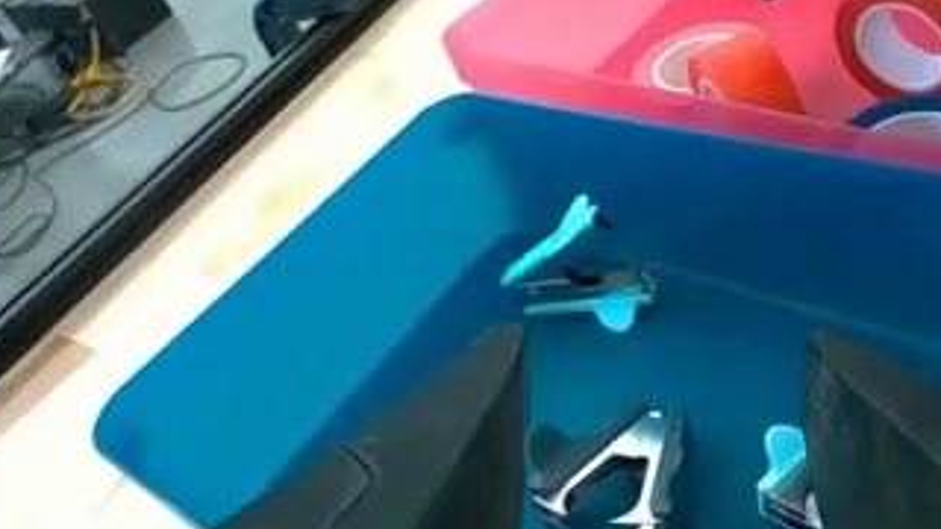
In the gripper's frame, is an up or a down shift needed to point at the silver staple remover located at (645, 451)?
down
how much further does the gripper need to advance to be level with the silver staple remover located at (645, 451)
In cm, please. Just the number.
14.7
